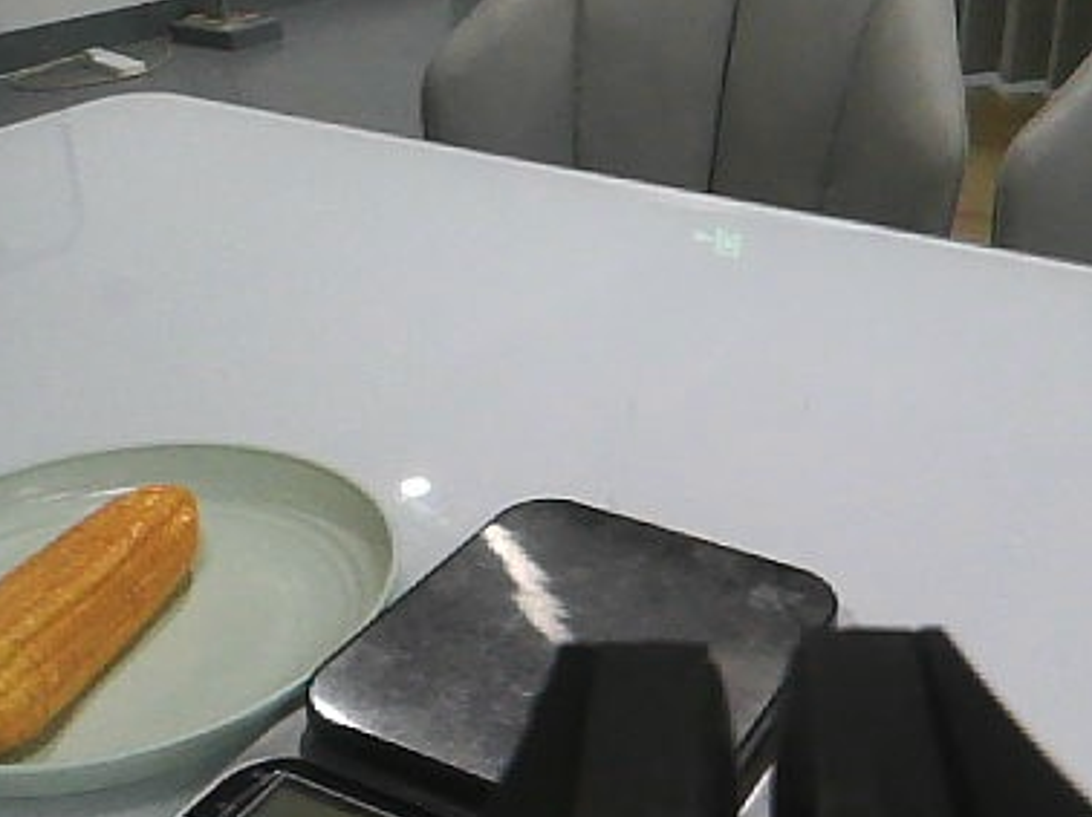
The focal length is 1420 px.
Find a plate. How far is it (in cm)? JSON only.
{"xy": [299, 552], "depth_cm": 56.1}
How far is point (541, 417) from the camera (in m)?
0.685
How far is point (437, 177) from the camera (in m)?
1.005
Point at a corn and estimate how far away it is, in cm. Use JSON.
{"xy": [15, 653], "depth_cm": 44.6}
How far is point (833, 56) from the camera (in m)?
1.209
